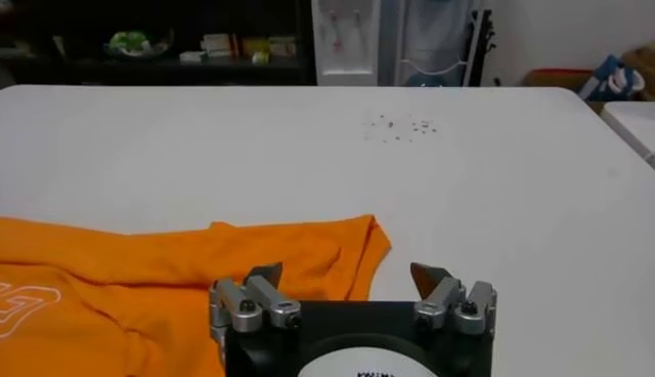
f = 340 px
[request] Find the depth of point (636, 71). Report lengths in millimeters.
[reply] ~1554 mm
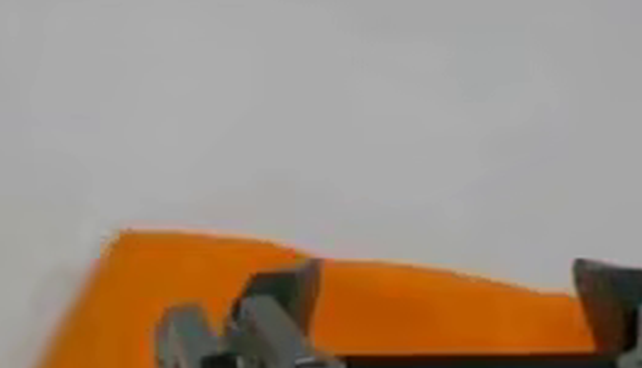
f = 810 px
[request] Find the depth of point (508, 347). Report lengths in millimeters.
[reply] ~321 mm
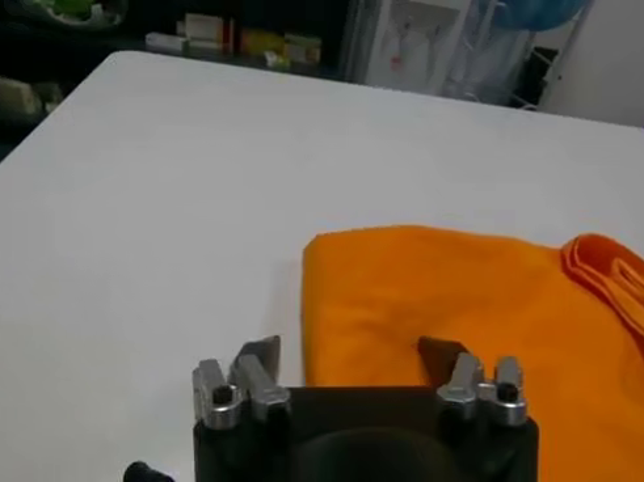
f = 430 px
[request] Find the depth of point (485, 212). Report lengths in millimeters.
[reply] ~392 mm
